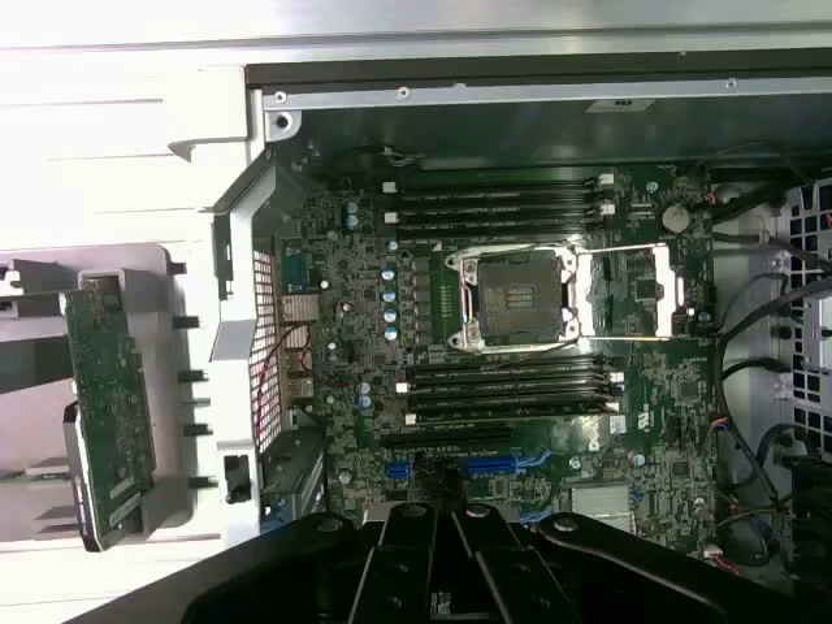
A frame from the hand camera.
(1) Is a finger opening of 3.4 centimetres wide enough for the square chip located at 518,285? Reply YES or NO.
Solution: NO.
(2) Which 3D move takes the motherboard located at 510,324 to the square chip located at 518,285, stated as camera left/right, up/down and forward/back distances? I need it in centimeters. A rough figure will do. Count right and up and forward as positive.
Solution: (1, 3, 0)
